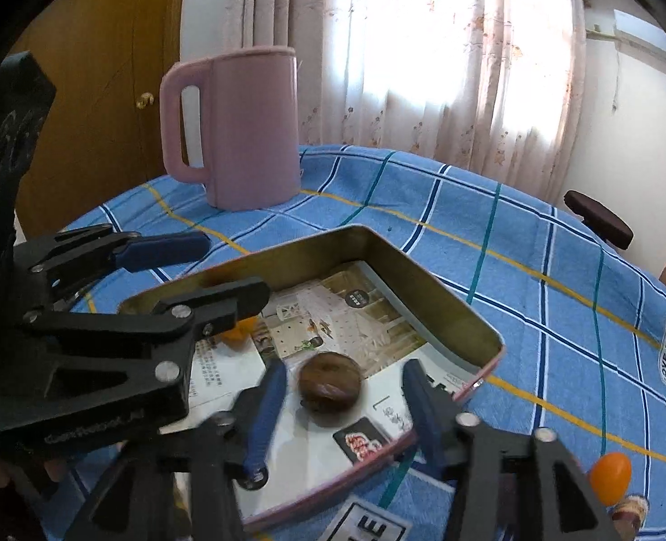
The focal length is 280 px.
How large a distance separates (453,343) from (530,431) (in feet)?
0.276

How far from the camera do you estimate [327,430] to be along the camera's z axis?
0.132m

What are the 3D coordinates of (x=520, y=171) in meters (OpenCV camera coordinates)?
(1.240, -0.696, 1.461)

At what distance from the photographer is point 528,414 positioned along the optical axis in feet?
0.427

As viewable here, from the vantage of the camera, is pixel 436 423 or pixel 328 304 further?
pixel 328 304

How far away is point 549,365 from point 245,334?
23.5 cm

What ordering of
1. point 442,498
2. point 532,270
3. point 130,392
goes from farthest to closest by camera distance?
point 532,270 > point 442,498 > point 130,392

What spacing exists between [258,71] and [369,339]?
30.6 cm

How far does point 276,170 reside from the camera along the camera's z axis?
0.336m

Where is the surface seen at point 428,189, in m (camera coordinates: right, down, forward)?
(0.118, -0.102, 0.321)

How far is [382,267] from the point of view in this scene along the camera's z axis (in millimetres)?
217

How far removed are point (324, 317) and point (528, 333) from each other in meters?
0.172

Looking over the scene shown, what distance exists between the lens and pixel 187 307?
0.087m

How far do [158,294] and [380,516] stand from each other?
0.183 meters

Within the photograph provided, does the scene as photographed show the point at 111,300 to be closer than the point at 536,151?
Yes

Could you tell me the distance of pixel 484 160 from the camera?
1254mm

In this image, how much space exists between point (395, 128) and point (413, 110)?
0.115 meters

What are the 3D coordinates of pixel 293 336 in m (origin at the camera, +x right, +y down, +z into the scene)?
(-0.027, 0.045, 0.185)

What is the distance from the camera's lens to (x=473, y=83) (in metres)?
0.920

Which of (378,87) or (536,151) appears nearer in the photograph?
(378,87)

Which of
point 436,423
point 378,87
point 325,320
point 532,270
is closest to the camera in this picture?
point 436,423

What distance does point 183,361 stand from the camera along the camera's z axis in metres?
0.070

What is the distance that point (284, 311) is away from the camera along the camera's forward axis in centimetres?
20.3
